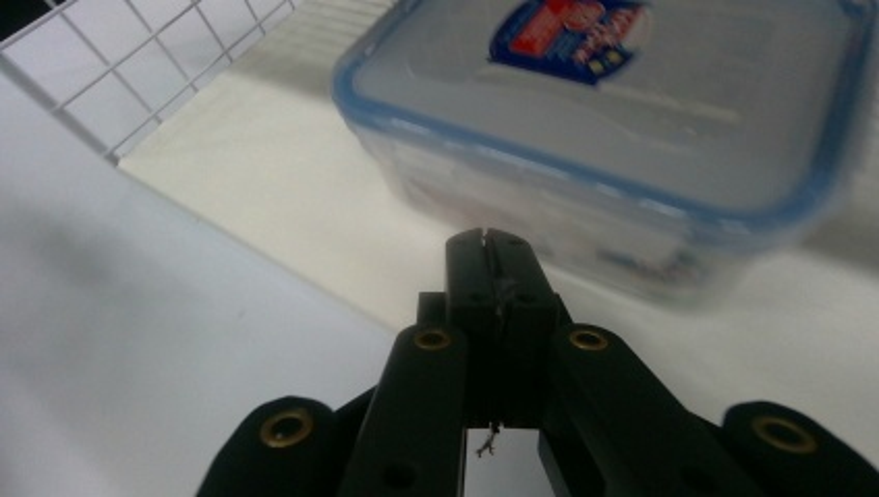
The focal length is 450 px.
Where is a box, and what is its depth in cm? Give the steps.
Position in the image: (631, 129)
Edge pixels: (370, 151), (859, 151)
Span in the image = 859 − 370 = 489 px
Real span ≈ 11.4 cm
Distance from the camera = focal length × real span / span in the image = 450 × 11.4 / 489 = 10.5 cm
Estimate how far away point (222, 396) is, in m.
0.153
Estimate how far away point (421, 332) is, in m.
0.075
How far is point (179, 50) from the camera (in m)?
0.285
